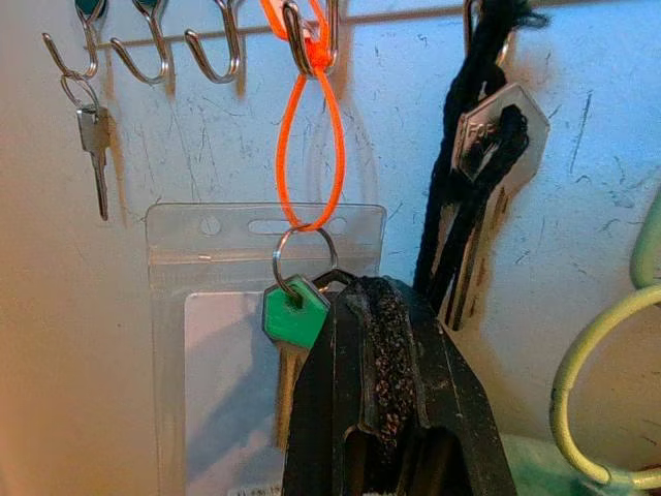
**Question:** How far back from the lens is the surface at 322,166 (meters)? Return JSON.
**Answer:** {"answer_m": 0.120}

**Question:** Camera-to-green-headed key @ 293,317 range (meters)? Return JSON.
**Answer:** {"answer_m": 0.109}

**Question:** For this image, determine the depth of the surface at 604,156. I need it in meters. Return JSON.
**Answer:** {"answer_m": 0.092}

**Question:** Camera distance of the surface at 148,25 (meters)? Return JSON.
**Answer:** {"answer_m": 0.135}

